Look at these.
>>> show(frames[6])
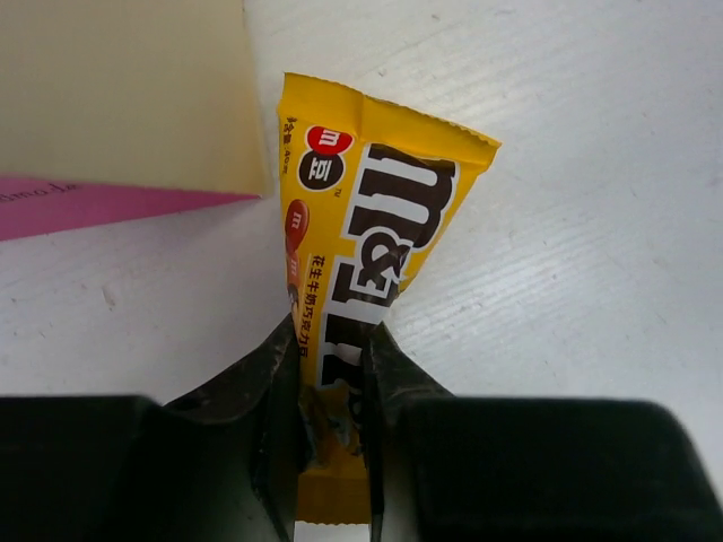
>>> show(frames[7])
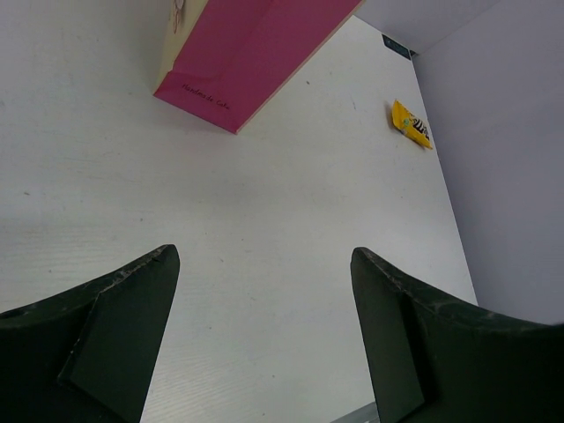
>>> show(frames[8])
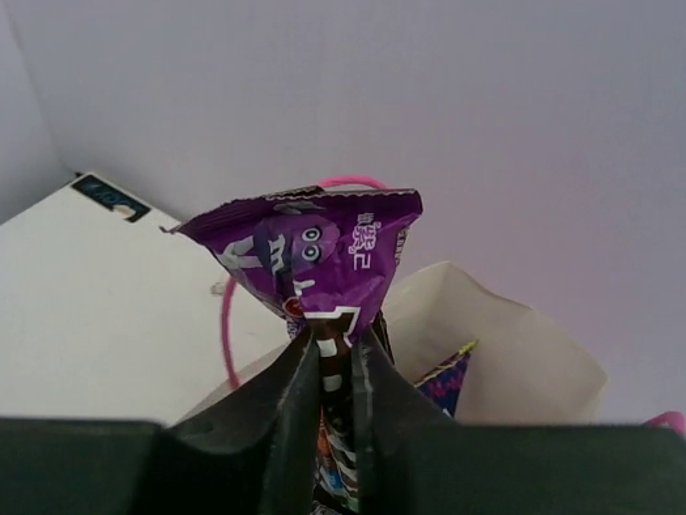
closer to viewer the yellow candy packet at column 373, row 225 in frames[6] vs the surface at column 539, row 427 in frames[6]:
The surface at column 539, row 427 in frames[6].
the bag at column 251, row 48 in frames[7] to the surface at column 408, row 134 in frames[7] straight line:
48.2 cm.
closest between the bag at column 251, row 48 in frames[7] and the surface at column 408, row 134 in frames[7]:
The bag at column 251, row 48 in frames[7].
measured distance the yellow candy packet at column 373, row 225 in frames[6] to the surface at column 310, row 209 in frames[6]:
1.8 cm.
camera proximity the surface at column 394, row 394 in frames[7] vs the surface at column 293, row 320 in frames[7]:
The surface at column 394, row 394 in frames[7].
